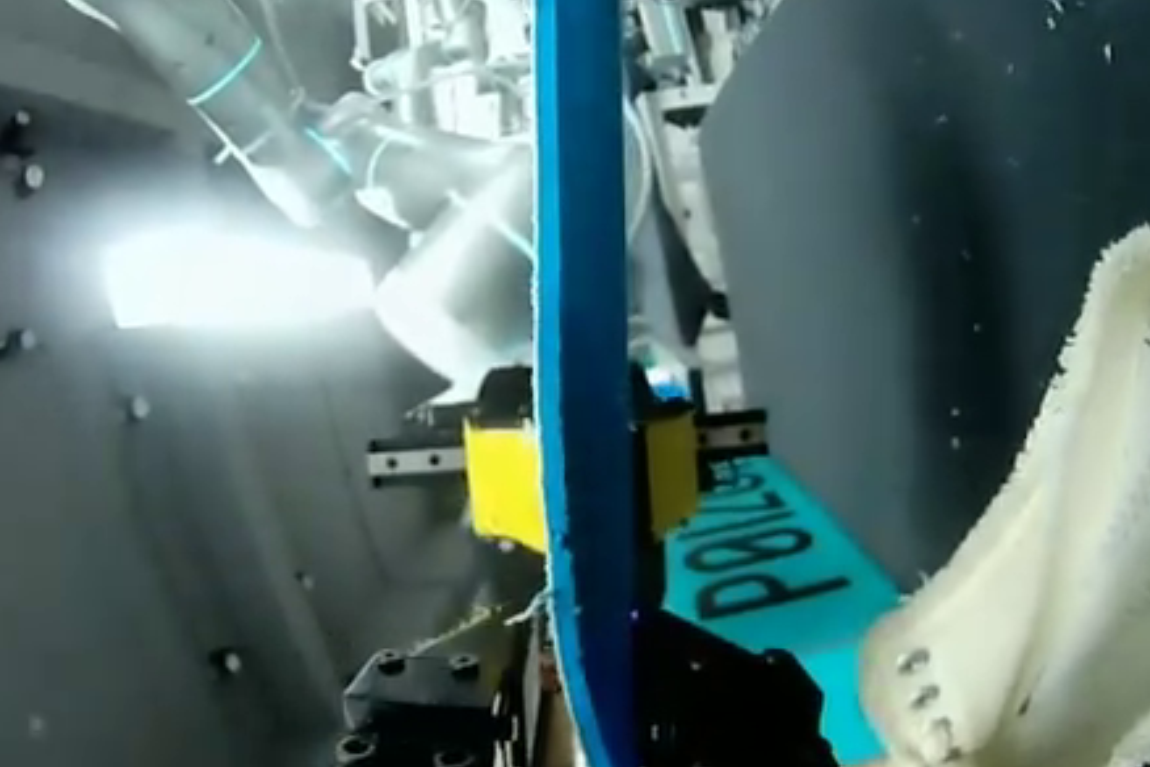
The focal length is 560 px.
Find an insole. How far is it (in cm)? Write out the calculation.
Position in the image: (578, 292)
Edge pixels: (537, 424), (631, 421)
Size in pixels = sqrt((631 - 537)^2 + (424 - 421)^2) = 94 px
Actual size: about 1.2 cm
Depth = focal length * actual size / size in pixels = 560 * 1.2 / 94 = 7.1 cm
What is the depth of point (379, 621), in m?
4.092
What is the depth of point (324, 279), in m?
2.889
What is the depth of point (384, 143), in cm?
44.5
